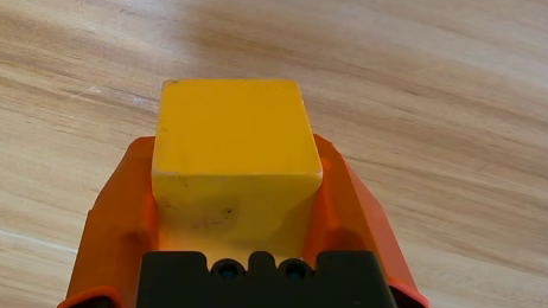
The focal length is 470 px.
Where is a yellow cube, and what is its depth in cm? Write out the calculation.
Position in the image: (236, 174)
Endpoints: (152, 171), (320, 171)
Apparent span = 320 - 152 = 168 px
True span ≈ 4.1 cm
Distance from the camera = focal length × true span / apparent span = 470 × 4.1 / 168 = 11.5 cm
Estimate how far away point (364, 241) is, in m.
0.098
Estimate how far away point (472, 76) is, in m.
0.181
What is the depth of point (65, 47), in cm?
18.7
